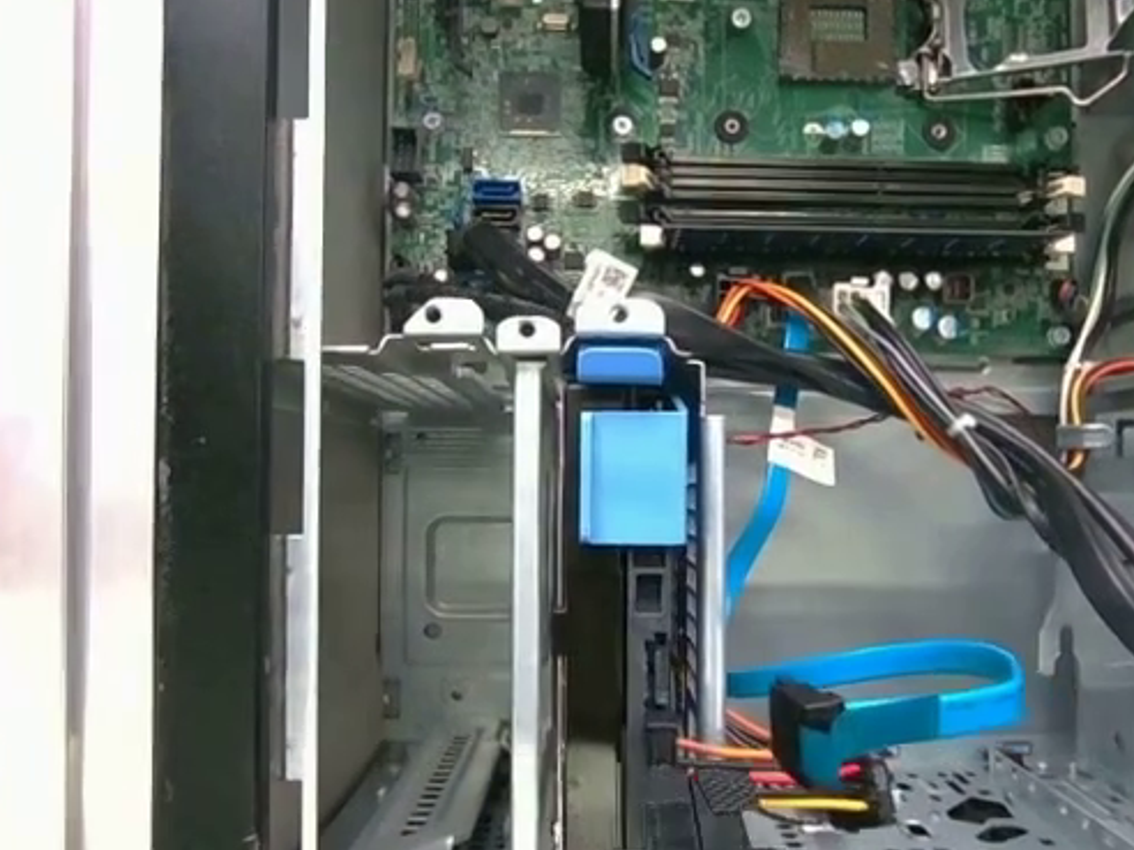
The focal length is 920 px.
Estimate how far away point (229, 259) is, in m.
0.160
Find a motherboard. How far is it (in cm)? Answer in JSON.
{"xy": [667, 81], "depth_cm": 32.1}
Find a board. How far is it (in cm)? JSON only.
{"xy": [492, 93], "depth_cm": 31.9}
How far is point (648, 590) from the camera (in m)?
0.185
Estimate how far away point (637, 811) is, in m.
0.180
